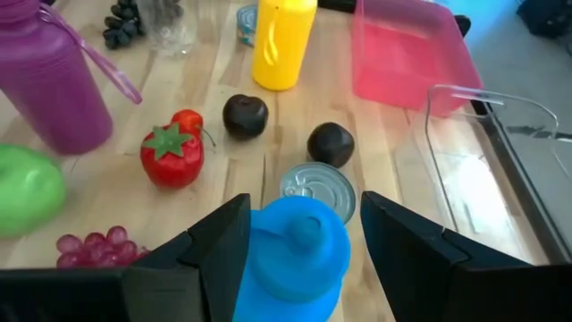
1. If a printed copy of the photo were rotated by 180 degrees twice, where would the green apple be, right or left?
Left.
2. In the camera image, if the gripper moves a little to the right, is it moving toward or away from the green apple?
Away from.
